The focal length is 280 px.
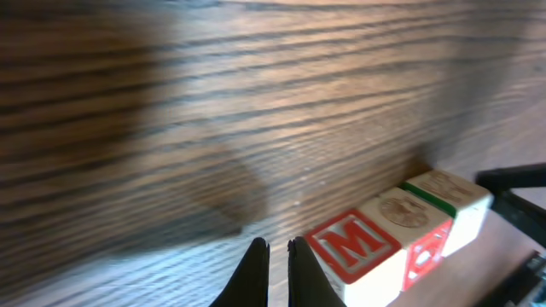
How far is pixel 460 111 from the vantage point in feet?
0.491

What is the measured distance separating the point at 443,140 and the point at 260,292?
0.136 meters

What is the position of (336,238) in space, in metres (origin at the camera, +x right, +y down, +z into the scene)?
(0.026, 0.036, 0.117)

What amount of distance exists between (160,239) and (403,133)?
0.367ft

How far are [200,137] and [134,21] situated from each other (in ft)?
0.107

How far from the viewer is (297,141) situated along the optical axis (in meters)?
0.099

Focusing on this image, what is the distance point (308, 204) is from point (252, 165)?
0.035m

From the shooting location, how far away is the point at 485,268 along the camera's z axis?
31.3 cm

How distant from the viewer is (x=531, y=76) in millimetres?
179

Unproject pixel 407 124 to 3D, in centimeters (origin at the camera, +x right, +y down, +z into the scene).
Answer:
(6.2, -1.4, 12.9)

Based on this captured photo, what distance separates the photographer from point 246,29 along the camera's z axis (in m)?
0.075

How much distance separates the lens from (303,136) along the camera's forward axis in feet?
0.326

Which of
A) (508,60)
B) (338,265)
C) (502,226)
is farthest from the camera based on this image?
(502,226)

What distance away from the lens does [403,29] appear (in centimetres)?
10.4

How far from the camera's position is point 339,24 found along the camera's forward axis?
3.51 inches

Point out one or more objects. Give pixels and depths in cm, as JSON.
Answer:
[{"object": "lion block", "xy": [409, 211], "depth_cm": 12.7}, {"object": "green-edged block", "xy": [448, 192], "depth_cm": 13.5}]

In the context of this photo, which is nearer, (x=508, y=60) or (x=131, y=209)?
(x=131, y=209)

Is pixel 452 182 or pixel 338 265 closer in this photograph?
pixel 338 265
